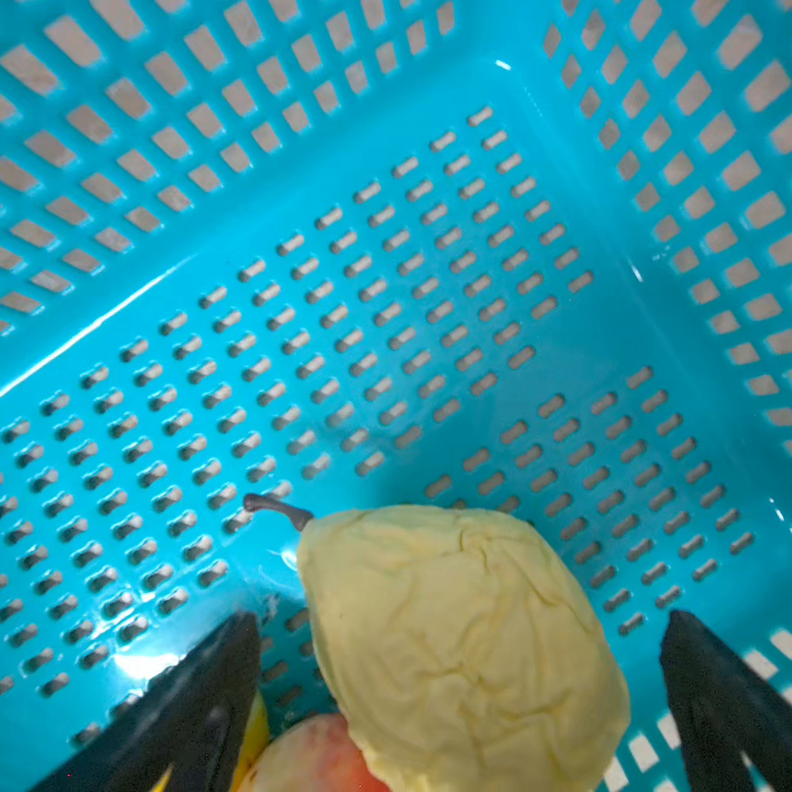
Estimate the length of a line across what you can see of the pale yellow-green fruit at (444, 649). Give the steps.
True size ≈ 6.6 cm
Edge pixels: (315, 649), (608, 649)
Size in the image = 608 - 315 = 293 px
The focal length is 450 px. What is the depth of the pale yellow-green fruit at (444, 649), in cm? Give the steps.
Distance from the camera = focal length · true size / size in the image = 450 · 6.6 / 293 = 10.1 cm
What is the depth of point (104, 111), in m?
0.104
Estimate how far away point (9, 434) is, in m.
0.150
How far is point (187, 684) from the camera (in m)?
0.073
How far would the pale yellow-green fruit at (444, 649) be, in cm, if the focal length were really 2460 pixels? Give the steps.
Distance from the camera = focal length · true size / size in the image = 2460 · 6.6 / 293 = 55.4 cm
